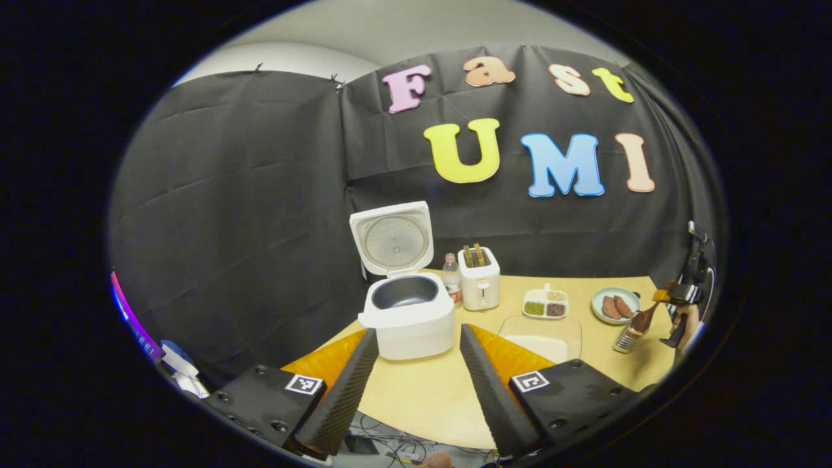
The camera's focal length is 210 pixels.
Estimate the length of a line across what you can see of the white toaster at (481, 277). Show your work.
Actual span ≈ 12.9 cm
Opposite edges: (461, 280), (499, 276)
Span in pixels = √((499 - 461)² + (280 - 276)²) = 38 px
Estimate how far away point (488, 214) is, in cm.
91.2
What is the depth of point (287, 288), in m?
0.83
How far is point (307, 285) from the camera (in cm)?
93.5
